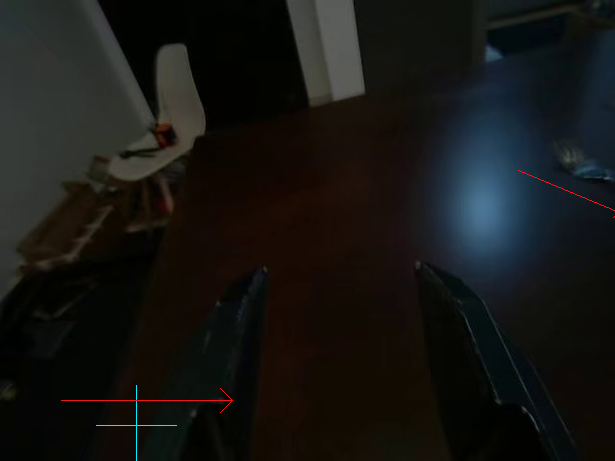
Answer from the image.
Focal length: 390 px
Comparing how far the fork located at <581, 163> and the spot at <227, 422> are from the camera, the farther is the fork located at <581, 163>.
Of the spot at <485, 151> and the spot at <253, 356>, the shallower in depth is the spot at <253, 356>.
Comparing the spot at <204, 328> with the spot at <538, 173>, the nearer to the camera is the spot at <204, 328>.
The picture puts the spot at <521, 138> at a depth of 0.432 m.
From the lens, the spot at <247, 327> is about 0.083 m away.
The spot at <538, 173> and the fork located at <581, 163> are 0.040 m apart.
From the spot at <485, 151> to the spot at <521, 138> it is 0.043 m.
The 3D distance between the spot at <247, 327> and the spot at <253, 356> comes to 0.007 m.
